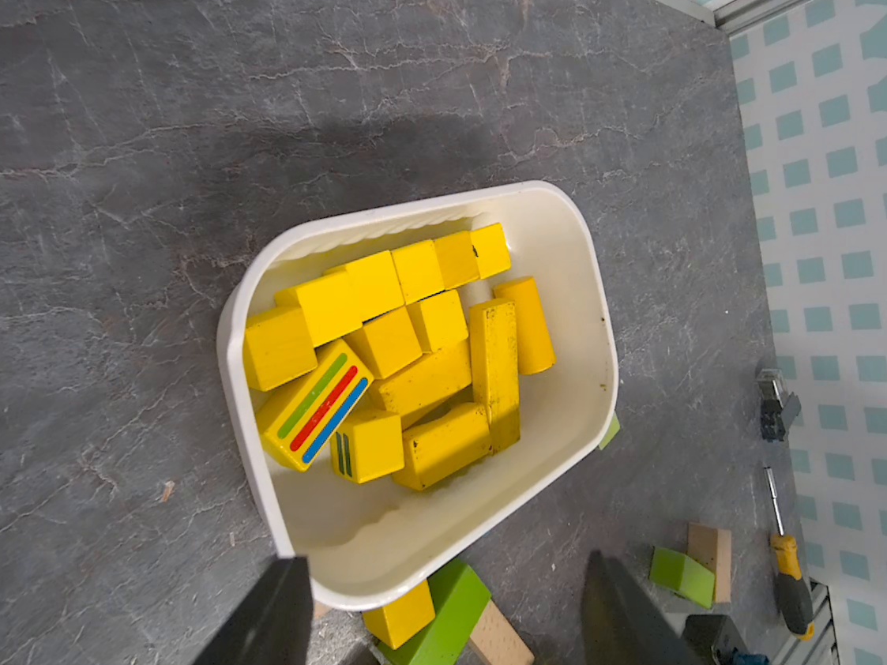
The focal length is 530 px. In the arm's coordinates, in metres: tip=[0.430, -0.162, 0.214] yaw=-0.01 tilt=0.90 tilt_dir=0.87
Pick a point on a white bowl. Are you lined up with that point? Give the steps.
White bowl: pixel (228, 338)
Where the gripper would land if lowered vertically: (176, 469)
Error right in the image ≈ 0.000 m
Error up in the image ≈ 0.052 m
Image right, in the arm's axes = (cos(yaw), sin(yaw)) = (cos(-0.01), sin(-0.01)) = (1.000, -0.010)
Image up, in the arm's axes = (-sin(yaw), cos(yaw)) = (0.010, 1.000)
Move = error right × image right + error up × image up = 0.000 × (1.000, -0.010) + 0.052 × (0.010, 1.000) = (0.001, 0.052) m
Goal = tip + move = (0.430, -0.162) + (0.001, 0.052) = (0.431, -0.110) m
Length of the move = √(0.001² + 0.052²) = 0.052 m
Lined up (within 0.02 m)? 0.052 ≥ 0.02, so no
